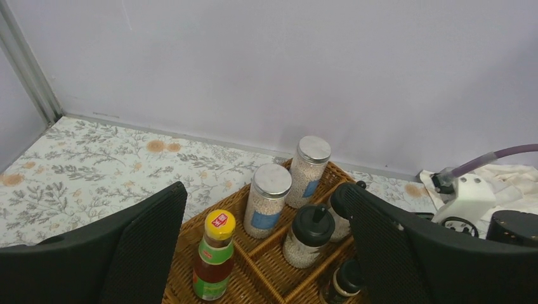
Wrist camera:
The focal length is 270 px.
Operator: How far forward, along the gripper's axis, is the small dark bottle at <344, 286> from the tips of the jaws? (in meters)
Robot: 0.019 meters.
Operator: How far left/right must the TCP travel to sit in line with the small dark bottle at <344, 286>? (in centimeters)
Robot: Around 10.4 centimeters to the right.
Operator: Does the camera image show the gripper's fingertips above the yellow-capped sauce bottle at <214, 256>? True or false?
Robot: True.
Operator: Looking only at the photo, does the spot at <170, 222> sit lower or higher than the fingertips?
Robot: In the photo, the spot at <170, 222> appears lower than the fingertips.
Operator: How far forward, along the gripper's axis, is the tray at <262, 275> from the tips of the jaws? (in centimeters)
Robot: 3.9 centimeters or so.
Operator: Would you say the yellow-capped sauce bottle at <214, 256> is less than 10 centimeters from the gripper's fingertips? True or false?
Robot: false
